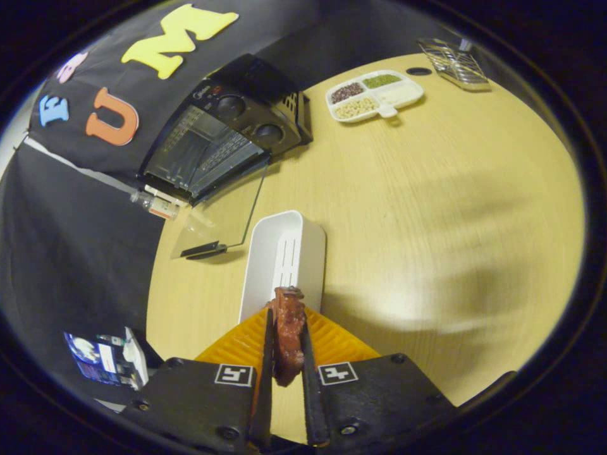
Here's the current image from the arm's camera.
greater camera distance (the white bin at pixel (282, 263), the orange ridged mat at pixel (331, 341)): white bin
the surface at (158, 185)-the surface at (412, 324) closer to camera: surface at (412, 324)
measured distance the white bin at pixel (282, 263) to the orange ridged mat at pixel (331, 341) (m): 0.14
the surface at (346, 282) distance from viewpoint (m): 0.17
